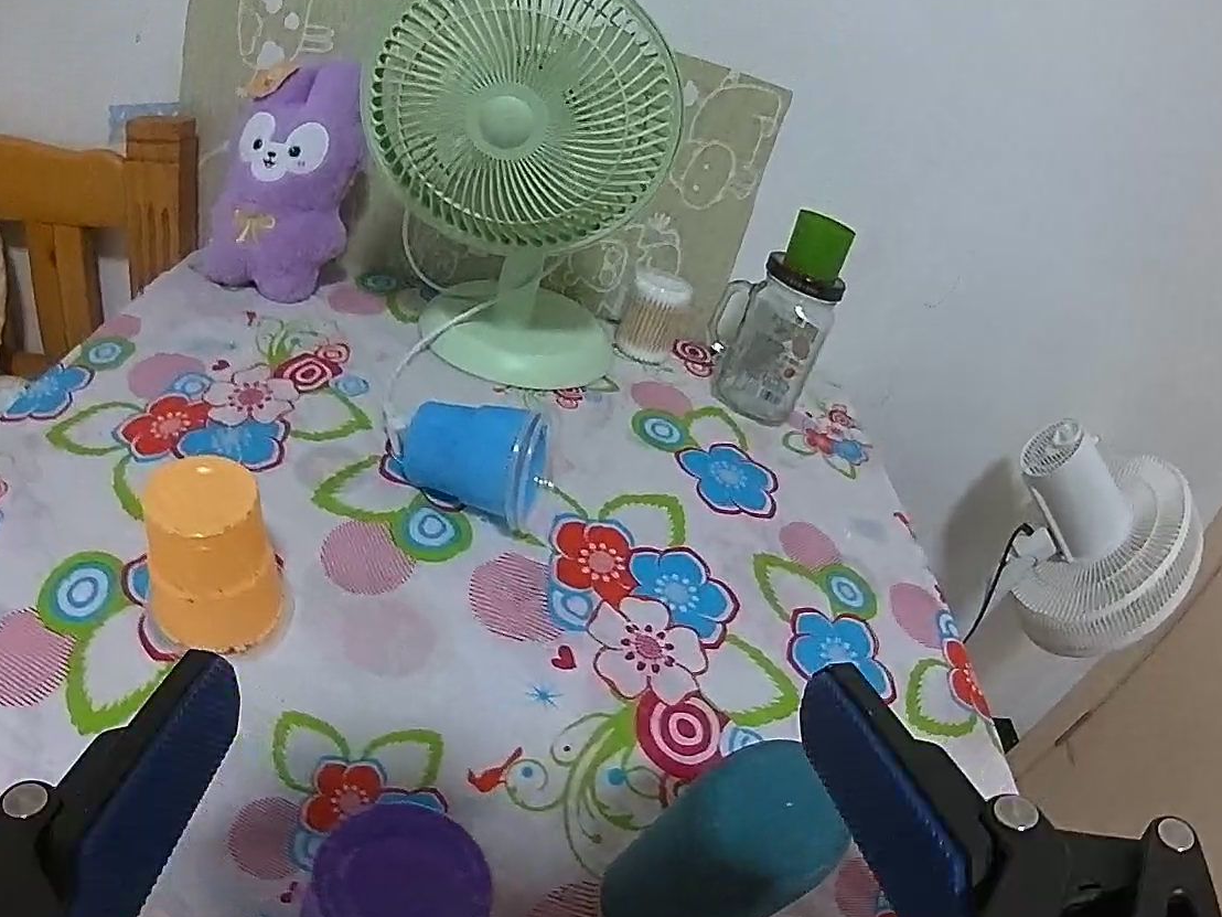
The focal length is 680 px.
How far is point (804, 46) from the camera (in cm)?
51.6
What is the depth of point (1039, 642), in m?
0.629
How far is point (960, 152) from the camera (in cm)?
54.9
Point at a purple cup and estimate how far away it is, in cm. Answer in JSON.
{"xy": [398, 906], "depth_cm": 16.3}
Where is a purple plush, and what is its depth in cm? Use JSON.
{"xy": [289, 190], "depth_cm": 54.5}
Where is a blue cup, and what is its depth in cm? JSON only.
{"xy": [475, 455], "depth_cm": 38.6}
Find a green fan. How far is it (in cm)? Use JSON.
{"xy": [523, 155], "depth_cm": 40.7}
